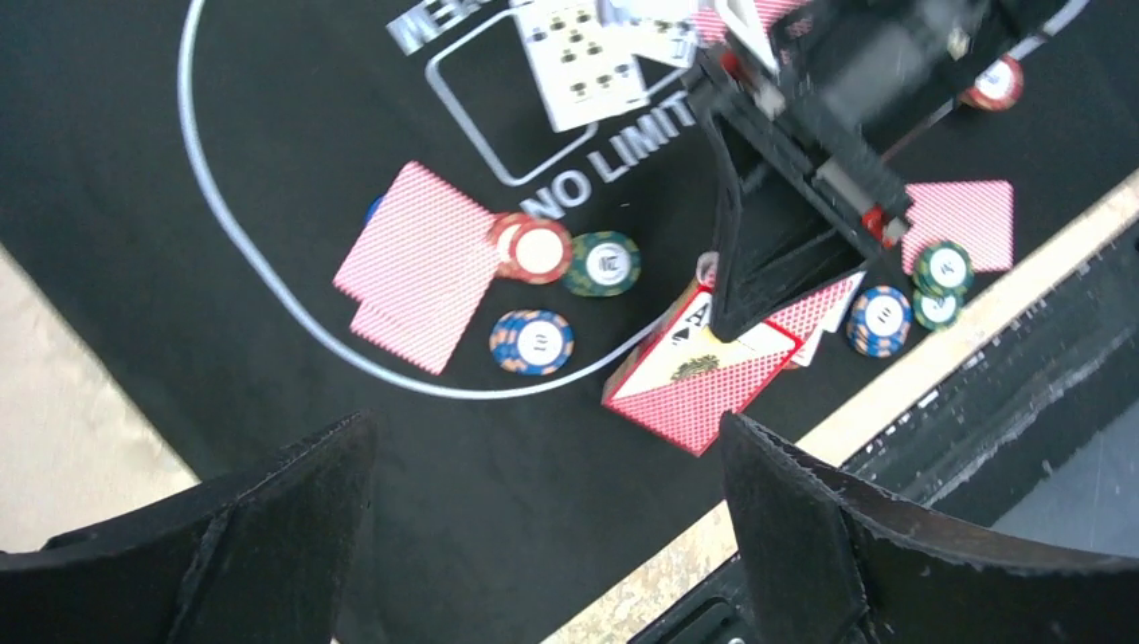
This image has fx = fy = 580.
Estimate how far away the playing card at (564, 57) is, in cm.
38.0
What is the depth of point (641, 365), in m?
0.299
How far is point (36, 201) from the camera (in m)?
0.329
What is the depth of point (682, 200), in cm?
38.3
